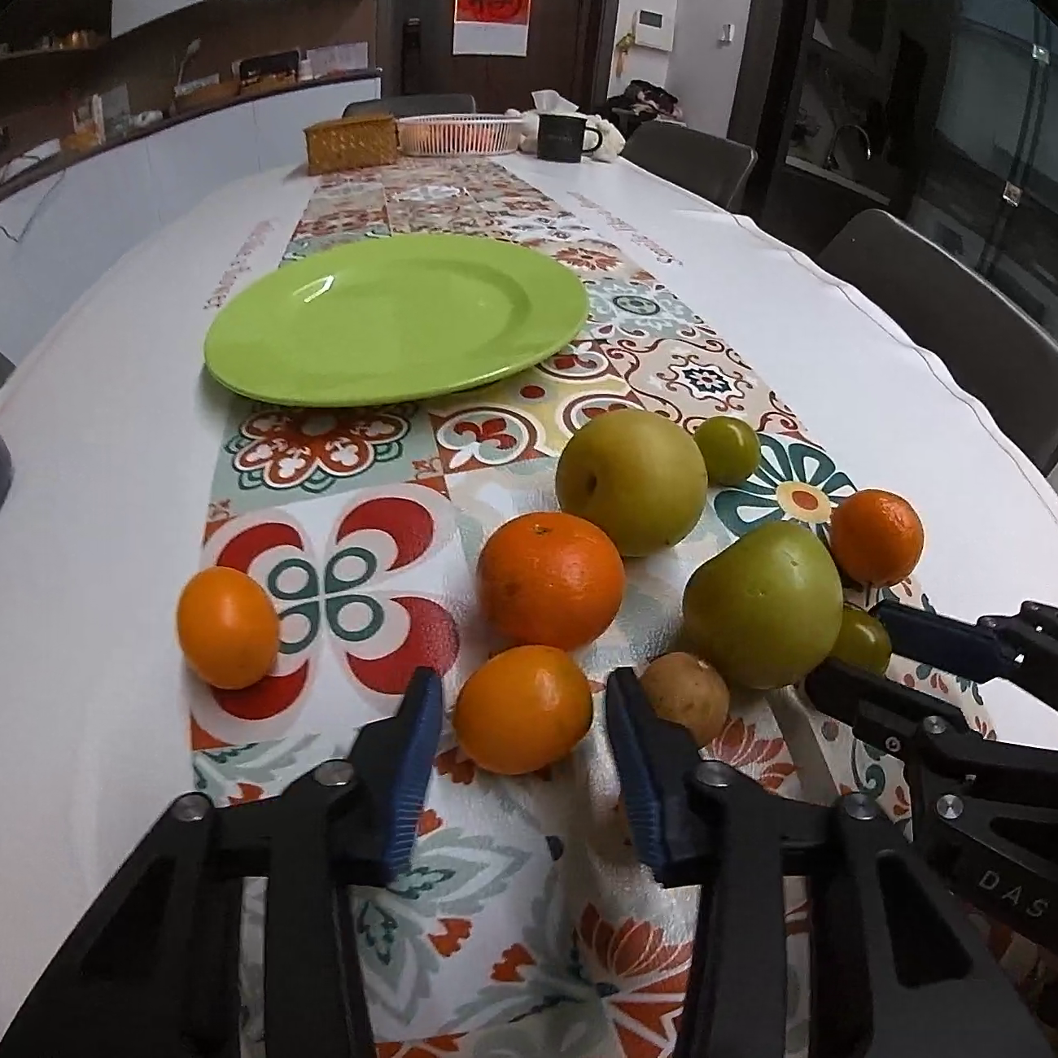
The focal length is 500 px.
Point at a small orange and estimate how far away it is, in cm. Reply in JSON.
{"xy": [523, 709], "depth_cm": 11.3}
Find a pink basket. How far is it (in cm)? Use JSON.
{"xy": [458, 135], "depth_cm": 66.2}
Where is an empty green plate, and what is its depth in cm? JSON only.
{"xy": [400, 314], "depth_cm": 26.2}
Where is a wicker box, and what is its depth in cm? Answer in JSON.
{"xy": [352, 145], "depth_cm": 59.9}
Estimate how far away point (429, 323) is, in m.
0.26
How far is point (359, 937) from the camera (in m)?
0.10
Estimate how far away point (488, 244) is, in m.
0.30
